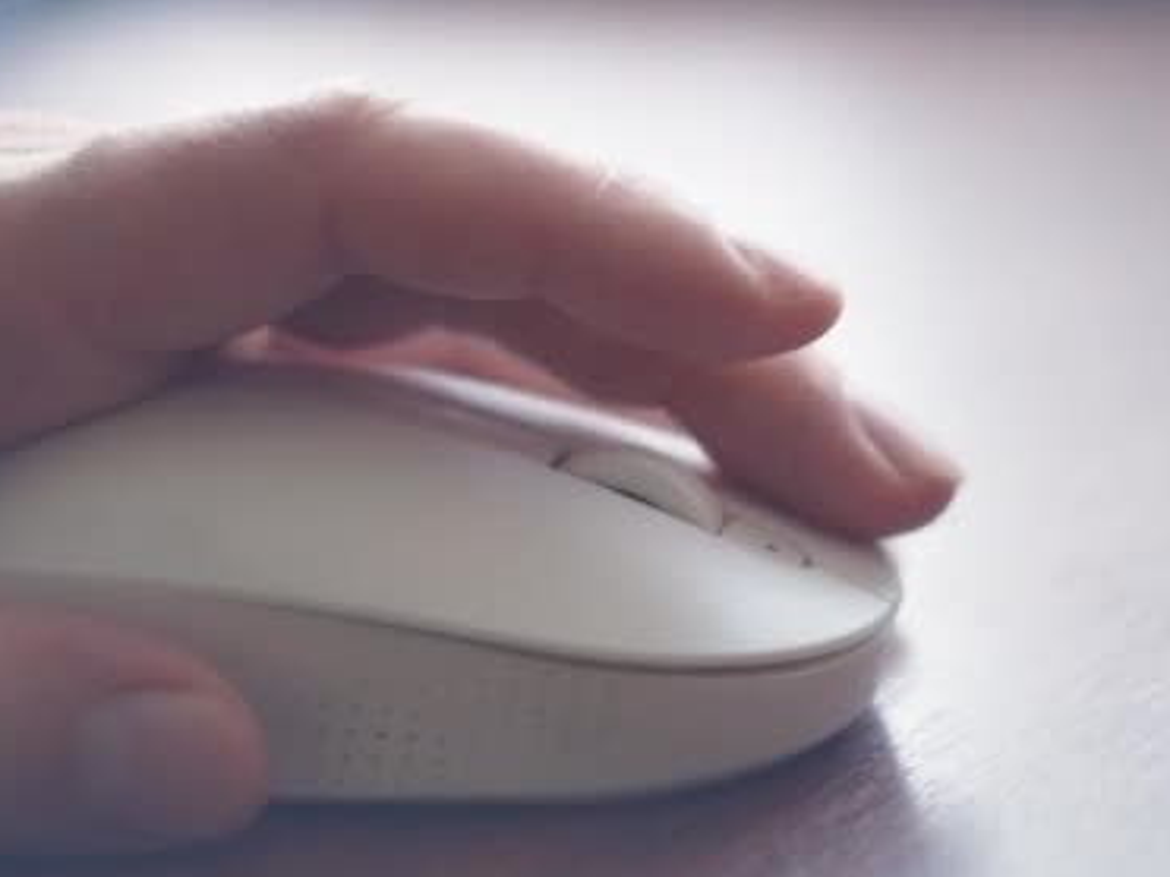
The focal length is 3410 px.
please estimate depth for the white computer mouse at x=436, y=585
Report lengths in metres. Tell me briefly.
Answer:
0.335 metres.
